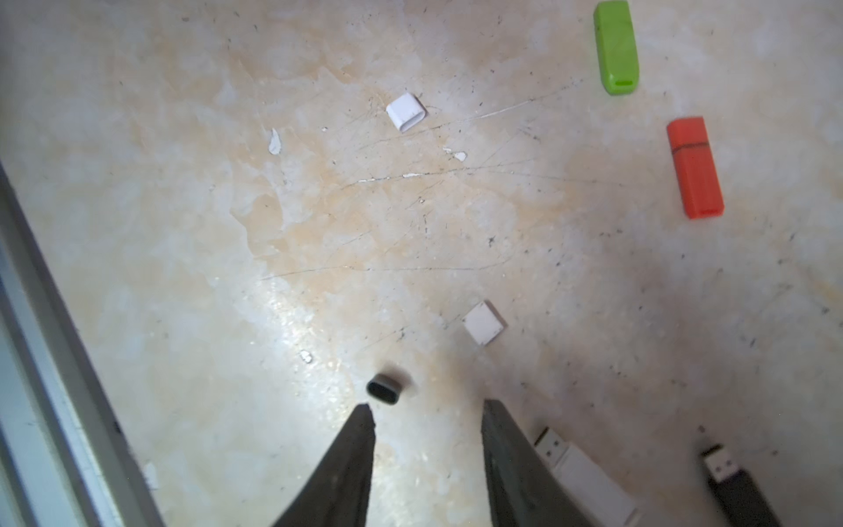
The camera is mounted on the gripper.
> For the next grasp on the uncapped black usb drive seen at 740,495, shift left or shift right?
Right
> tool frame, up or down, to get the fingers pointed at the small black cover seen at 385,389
Down
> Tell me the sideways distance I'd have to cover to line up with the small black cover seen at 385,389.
Left 21 mm
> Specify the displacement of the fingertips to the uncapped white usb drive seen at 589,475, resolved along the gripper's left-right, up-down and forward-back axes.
Right 82 mm, down 69 mm, forward 25 mm
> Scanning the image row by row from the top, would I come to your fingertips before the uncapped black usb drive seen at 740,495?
Yes
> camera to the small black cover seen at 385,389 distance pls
153 mm
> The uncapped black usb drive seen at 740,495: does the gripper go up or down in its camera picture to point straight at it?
Down
